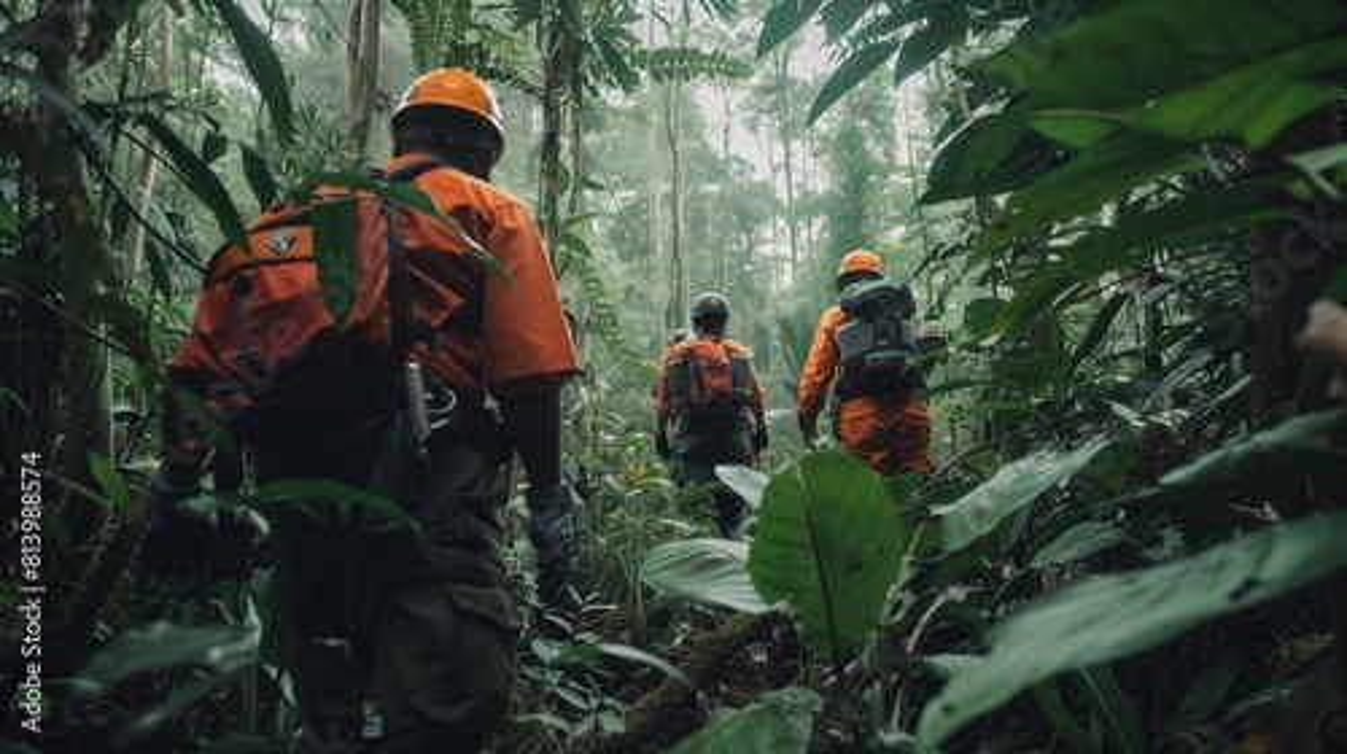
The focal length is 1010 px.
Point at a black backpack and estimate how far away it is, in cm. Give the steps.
Location: (876, 337)
Opposite edges: (876, 394), (879, 281)
Apparent span = sqrt((879 - 876)^2 + (394 - 281)^2) = 113 px
True span: about 44.3 cm
Depth = focal length * true span / apparent span = 1010 * 44.3 / 113 = 396.0 cm
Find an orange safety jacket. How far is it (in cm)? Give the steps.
Location: (462, 300)
Opposite edges: (165, 429), (548, 267)
Apparent span = sqrt((548 - 165)^2 + (429 - 267)^2) = 416 px
True span: about 73.4 cm
Depth = focal length * true span / apparent span = 1010 * 73.4 / 416 = 178.2 cm
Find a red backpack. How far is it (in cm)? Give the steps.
Location: (305, 316)
Opposite edges: (233, 424), (418, 162)
Apparent span = sqrt((418 - 233)^2 + (424 - 162)^2) = 321 px
True span: about 50.6 cm
Depth = focal length * true span / apparent span = 1010 * 50.6 / 321 = 159.2 cm
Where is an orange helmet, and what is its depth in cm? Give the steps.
Location: (456, 98)
Opposite edges: (413, 84), (499, 117)
Apparent span = sqrt((499 - 413)^2 + (117 - 84)^2) = 92 px
True span: about 18.5 cm
Depth = focal length * true span / apparent span = 1010 * 18.5 / 92 = 203.1 cm
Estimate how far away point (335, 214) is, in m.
1.196
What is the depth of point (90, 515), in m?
2.080
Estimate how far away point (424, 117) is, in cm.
202.6
